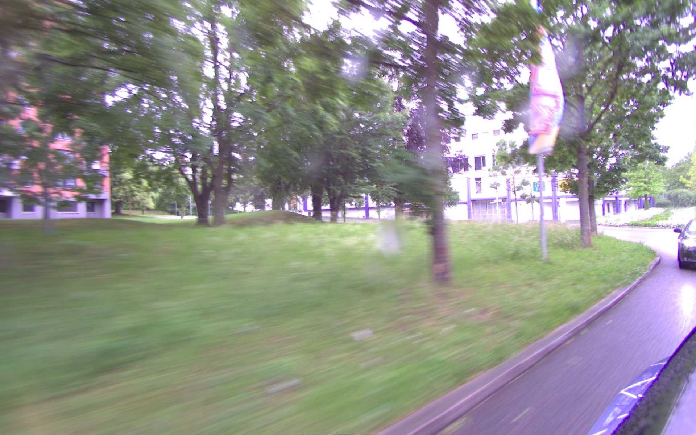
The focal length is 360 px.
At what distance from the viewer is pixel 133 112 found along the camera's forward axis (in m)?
6.19

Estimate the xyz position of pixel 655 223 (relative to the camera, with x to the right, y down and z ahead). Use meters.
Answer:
(28.68, 0.88, 33.08)

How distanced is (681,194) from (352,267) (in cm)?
4404

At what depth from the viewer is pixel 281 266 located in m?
7.30

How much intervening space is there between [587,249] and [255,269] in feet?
36.0

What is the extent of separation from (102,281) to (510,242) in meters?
9.50

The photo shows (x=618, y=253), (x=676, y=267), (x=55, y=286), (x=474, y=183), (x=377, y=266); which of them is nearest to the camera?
(x=55, y=286)

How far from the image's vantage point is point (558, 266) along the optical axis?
8.23m

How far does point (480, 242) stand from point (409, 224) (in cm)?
464

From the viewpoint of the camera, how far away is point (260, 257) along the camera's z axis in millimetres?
8618

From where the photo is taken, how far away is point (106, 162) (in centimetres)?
2047

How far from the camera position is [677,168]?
7749cm

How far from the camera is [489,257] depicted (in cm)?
910

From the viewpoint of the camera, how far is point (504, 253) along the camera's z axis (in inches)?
384

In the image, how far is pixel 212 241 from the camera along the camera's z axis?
373 inches

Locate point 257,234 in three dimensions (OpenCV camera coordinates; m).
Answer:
(-2.56, 0.61, 10.78)

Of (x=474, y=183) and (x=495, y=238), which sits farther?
(x=474, y=183)

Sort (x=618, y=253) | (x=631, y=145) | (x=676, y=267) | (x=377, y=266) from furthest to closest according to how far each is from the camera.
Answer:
(x=631, y=145) → (x=618, y=253) → (x=676, y=267) → (x=377, y=266)

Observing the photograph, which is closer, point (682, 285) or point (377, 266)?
point (377, 266)

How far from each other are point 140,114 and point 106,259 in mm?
2820

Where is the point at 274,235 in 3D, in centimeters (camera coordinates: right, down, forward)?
(-202, 61, 1056)

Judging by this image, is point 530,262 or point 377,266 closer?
point 377,266

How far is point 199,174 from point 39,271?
19624 millimetres
